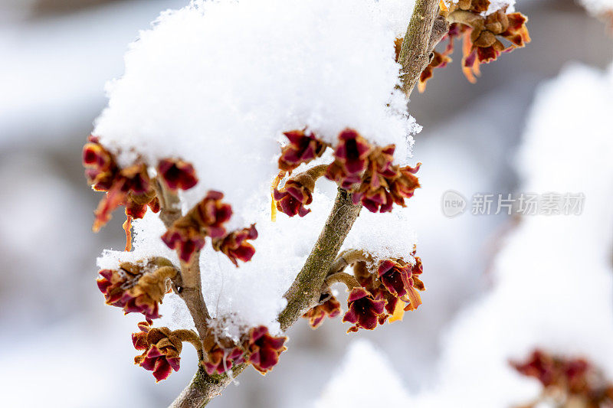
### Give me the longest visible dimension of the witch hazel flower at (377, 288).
1.6 centimetres

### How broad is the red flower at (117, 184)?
1.2 centimetres

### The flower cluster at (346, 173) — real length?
2.0 centimetres

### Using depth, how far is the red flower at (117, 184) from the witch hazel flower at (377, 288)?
4.7 centimetres

